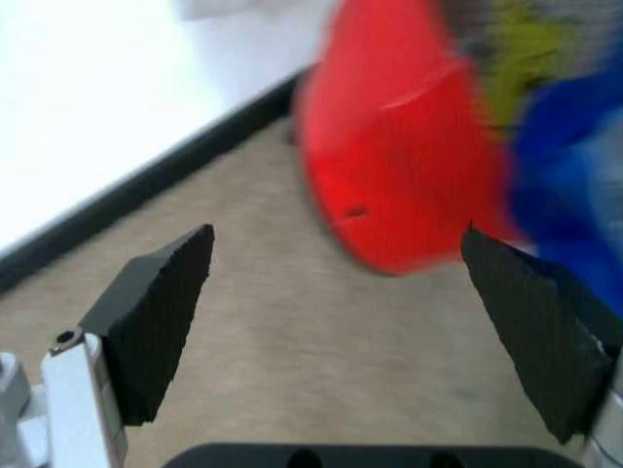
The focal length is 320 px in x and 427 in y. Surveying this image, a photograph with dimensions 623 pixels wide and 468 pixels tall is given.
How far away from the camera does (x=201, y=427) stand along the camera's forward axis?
0.37 m

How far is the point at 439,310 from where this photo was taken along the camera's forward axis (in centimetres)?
39.6

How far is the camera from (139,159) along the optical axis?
1.343 feet

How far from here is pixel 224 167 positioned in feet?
1.57

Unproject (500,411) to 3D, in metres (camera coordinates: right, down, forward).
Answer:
(0.217, 0.150, 0.357)

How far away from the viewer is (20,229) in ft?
1.29

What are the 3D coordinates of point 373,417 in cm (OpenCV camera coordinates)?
(7.3, 15.6, 36.1)

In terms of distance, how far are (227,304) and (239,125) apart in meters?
0.19

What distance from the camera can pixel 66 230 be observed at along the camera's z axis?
0.42 metres

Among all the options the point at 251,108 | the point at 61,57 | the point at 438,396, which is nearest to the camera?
the point at 61,57

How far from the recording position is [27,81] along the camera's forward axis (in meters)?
0.30

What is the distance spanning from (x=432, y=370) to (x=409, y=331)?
0.04 metres

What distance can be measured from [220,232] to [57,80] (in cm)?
21.6

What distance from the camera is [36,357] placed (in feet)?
1.32

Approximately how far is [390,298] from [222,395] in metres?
0.23

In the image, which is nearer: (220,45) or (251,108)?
(220,45)

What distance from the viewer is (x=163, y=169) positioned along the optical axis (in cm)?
43.7

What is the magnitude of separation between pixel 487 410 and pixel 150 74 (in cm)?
47.2

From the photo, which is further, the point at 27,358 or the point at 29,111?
the point at 27,358

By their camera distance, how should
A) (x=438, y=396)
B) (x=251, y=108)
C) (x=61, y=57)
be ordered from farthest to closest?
(x=251, y=108) → (x=438, y=396) → (x=61, y=57)

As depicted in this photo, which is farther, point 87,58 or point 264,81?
point 264,81

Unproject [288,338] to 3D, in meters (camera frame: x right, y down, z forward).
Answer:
(-0.026, 0.097, 0.397)

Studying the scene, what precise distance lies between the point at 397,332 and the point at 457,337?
7.2 centimetres
